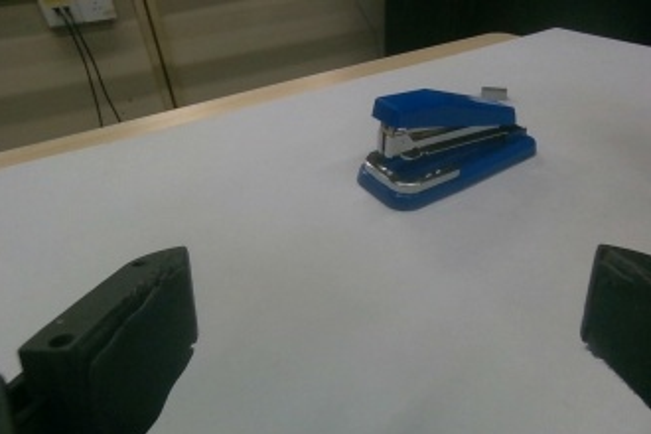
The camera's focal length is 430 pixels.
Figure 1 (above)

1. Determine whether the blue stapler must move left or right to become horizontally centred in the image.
left
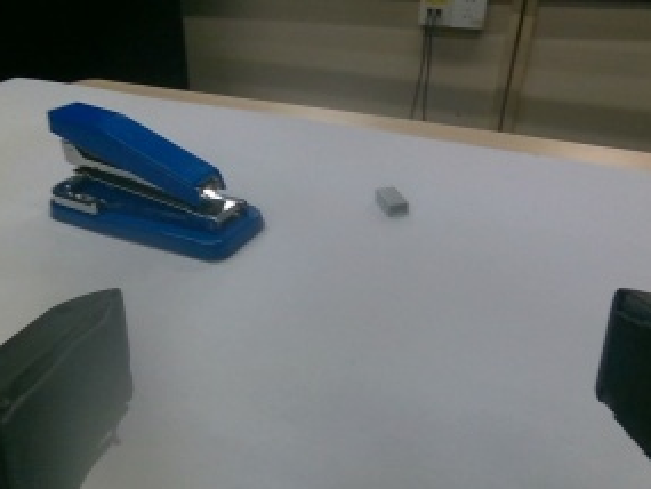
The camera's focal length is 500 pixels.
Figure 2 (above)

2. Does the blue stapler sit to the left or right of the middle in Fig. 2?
left
